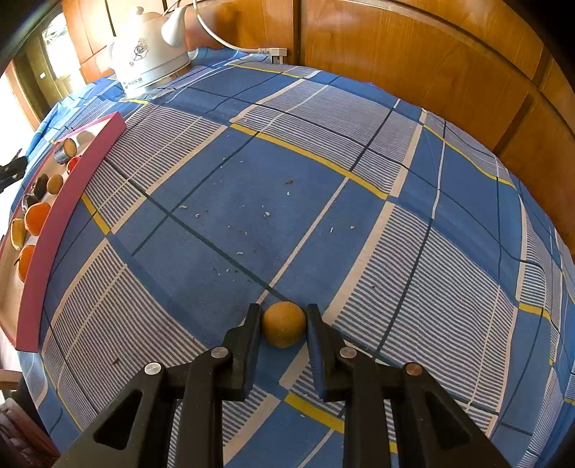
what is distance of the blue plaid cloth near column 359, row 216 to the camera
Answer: Around 0.149 metres
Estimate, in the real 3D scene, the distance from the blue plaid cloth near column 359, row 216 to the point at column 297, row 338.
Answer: Around 0.094 metres
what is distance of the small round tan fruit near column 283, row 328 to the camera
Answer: Around 0.104 metres
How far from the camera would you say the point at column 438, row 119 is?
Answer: Around 0.211 metres
